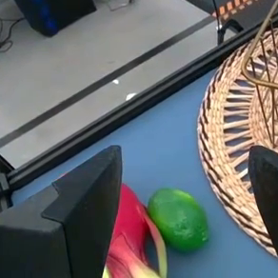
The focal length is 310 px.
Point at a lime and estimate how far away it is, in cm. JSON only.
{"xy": [178, 219], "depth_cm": 28.9}
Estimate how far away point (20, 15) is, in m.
2.772
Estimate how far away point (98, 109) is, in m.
1.735
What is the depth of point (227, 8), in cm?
196.8
